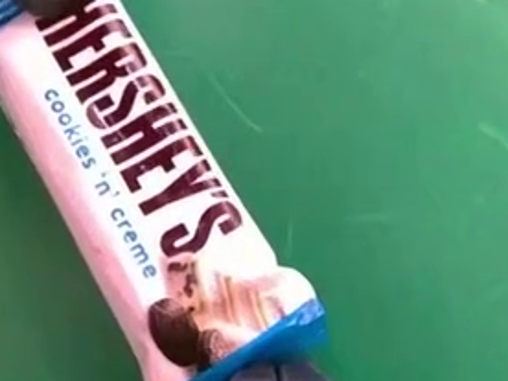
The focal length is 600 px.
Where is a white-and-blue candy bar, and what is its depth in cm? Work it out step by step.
Location: (148, 197)
Edges: (52, 17), (241, 366)
Apparent size = √((241 − 52)² + (366 − 17)²) = 397 px
Actual size ≈ 6.8 cm
Depth = focal length × actual size ÷ apparent size = 600 × 6.8 ÷ 397 = 10.3 cm
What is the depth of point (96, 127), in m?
0.101
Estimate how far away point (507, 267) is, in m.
0.107
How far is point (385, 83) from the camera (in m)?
0.108
